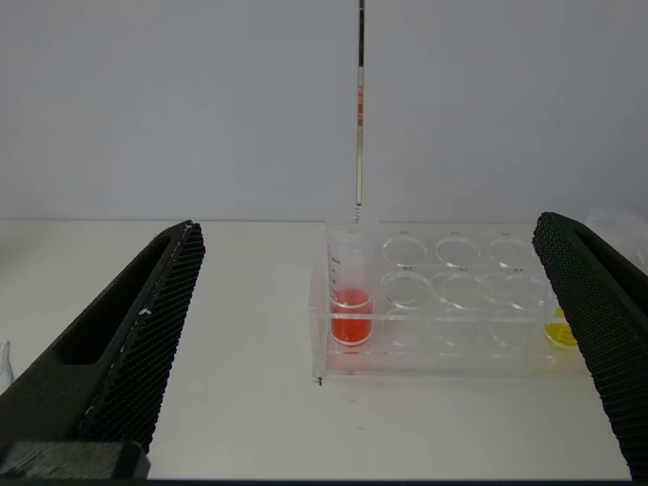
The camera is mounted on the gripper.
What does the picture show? Two black gripper fingers frame a clear rack holding containers of red and yellow liquid, with a thin rod upright above it.
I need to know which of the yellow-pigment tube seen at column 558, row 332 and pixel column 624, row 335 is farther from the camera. The yellow-pigment tube seen at column 558, row 332 is deeper.
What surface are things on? They are on a plain white surface in front of a pale wall.
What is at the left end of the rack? A clear tube with red liquid
